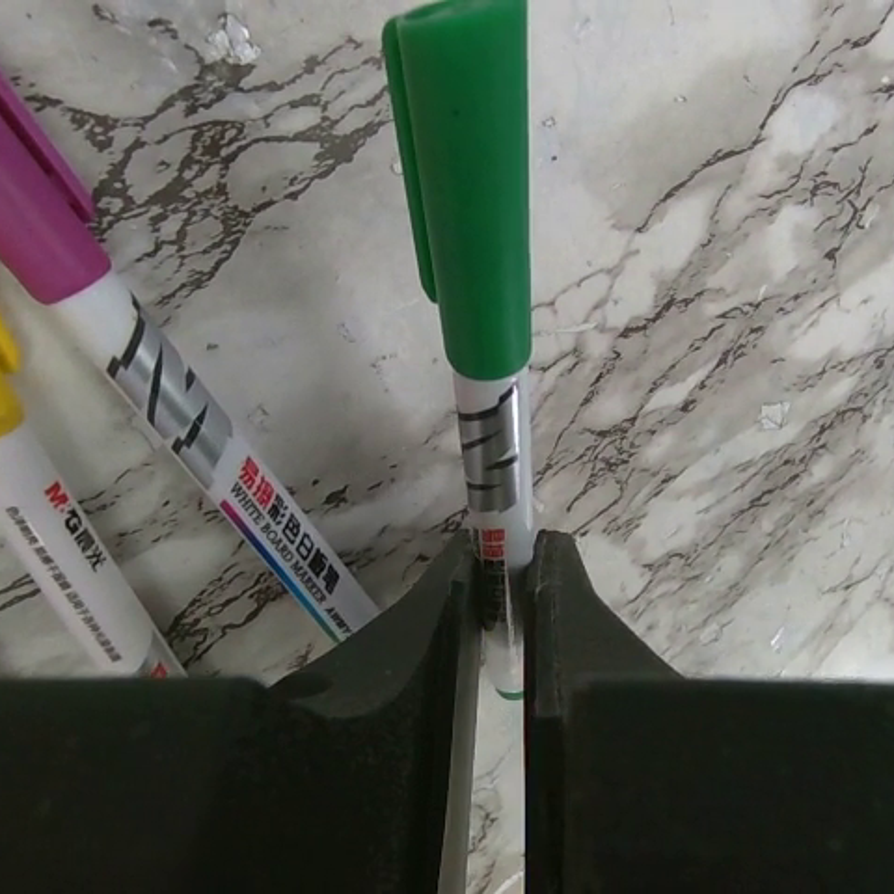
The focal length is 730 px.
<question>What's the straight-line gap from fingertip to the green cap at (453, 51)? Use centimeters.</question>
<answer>10.2 cm</answer>
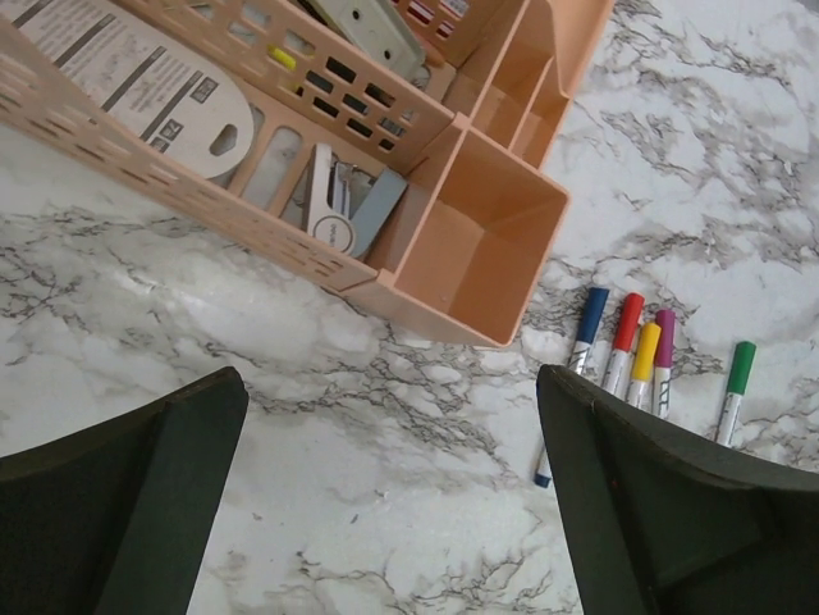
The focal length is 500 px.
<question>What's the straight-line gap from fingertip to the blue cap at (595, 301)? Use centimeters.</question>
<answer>23.2 cm</answer>
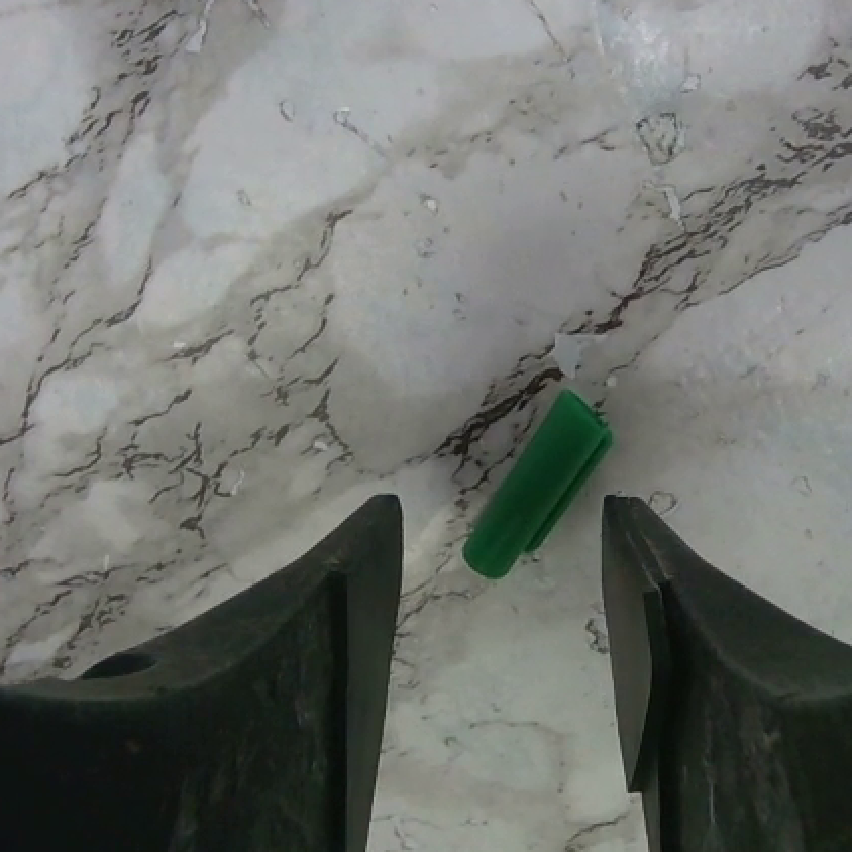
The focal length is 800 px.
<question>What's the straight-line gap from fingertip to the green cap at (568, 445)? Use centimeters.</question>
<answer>1.8 cm</answer>
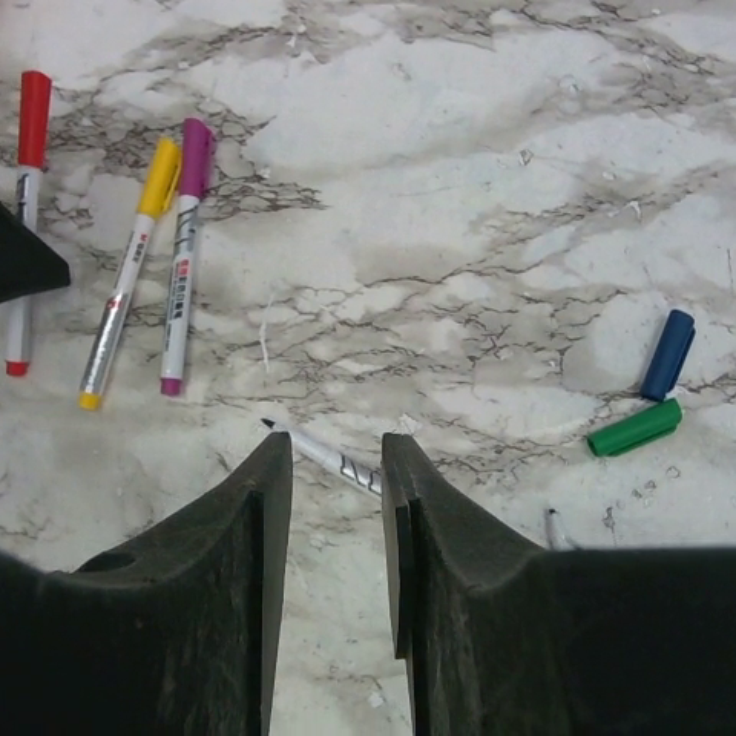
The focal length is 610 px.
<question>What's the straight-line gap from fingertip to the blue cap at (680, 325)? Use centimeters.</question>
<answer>19.6 cm</answer>
